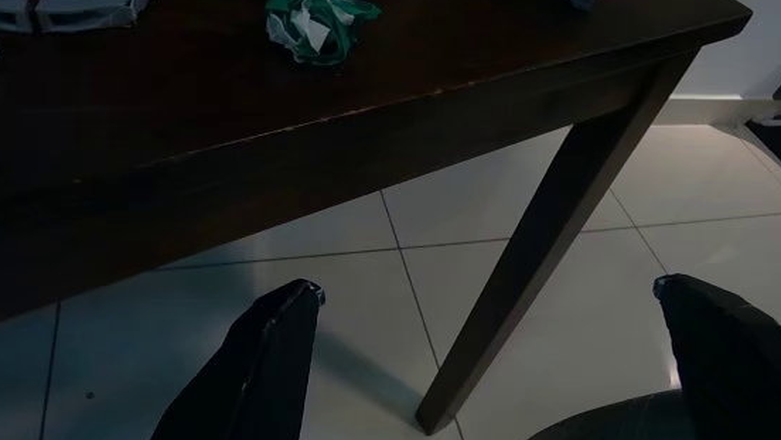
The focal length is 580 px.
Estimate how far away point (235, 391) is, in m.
0.075
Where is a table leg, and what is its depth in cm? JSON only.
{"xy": [597, 146], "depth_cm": 48.2}
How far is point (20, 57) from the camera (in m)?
0.207
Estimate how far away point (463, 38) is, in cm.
29.5
